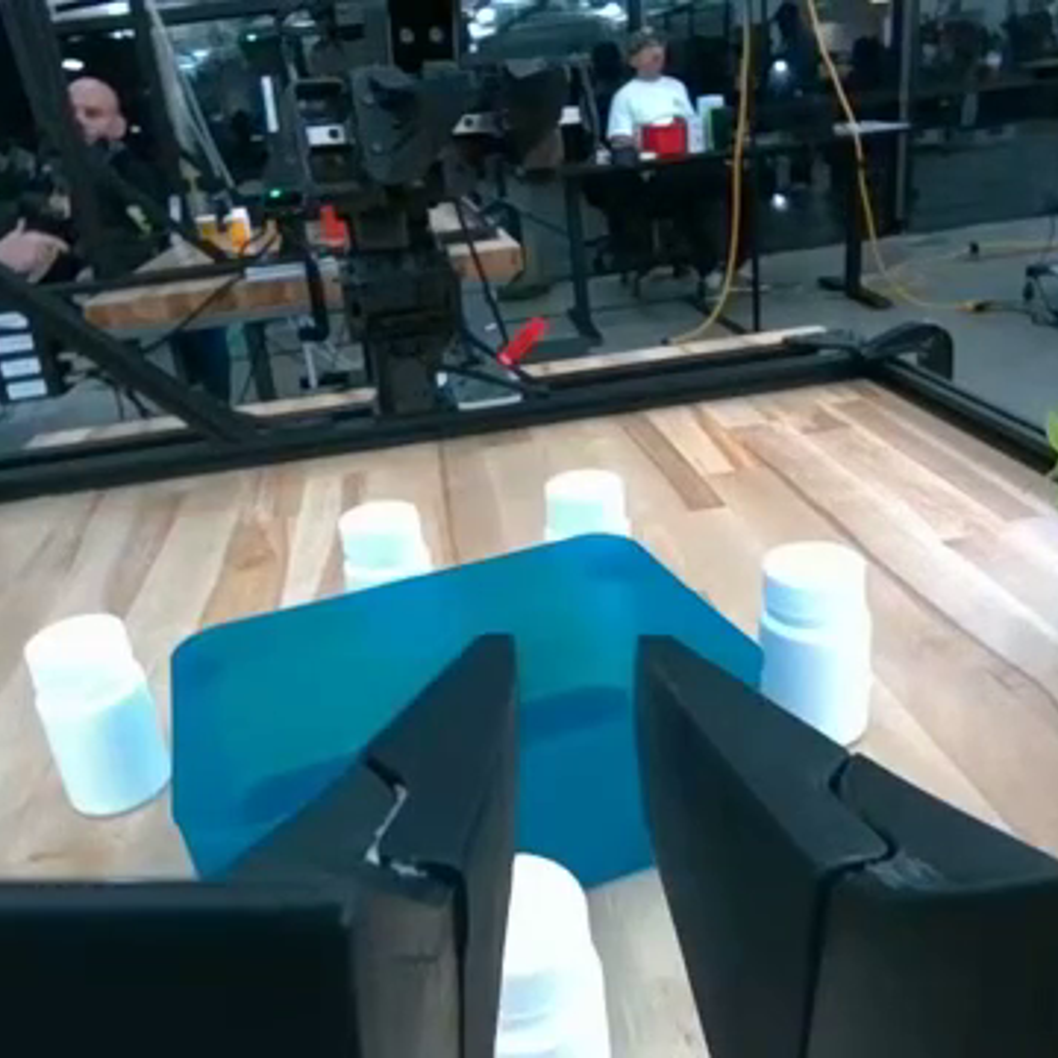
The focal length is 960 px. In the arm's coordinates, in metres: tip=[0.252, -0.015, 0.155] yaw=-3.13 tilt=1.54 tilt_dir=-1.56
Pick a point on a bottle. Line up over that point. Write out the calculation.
Bottle: pixel (818, 627)
Going straight down, the gripper lands: below the image
Gap right in the image ≈ 0.085 m
Gap up in the image ≈ 0.206 m
Image right, in the arm's axes = (cos(yaw), sin(yaw)) = (cos(-3.13), sin(-3.13)) = (-1.000, -0.012)
Image up, in the arm's axes = (-sin(yaw), cos(yaw)) = (0.012, -1.000)
Move = gap right × image right + gap up × image up = 0.085 × (-1.000, -0.012) + 0.206 × (0.012, -1.000) = (-0.083, -0.207) m
Goal = tip + move = (0.252, -0.015) + (-0.083, -0.207) = (0.169, -0.222) m
Length of the move = √((-0.083)² + (-0.207)²) = 0.223 m
Lined up already (within 0.02 m)? 0.223 ≥ 0.02, so no
